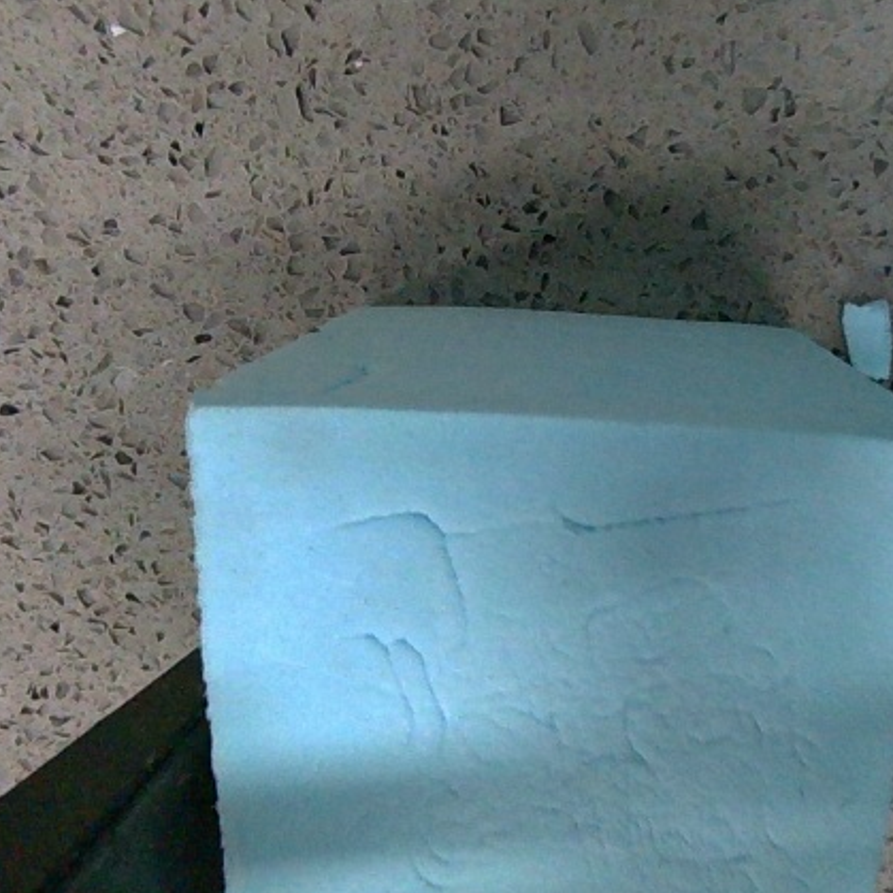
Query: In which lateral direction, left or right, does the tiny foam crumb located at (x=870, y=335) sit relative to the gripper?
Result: right
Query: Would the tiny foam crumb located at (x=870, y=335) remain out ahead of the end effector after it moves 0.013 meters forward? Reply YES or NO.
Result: YES
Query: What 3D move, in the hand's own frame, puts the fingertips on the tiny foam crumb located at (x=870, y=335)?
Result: right 0.032 meters, up 0.022 meters, forward 0.029 meters
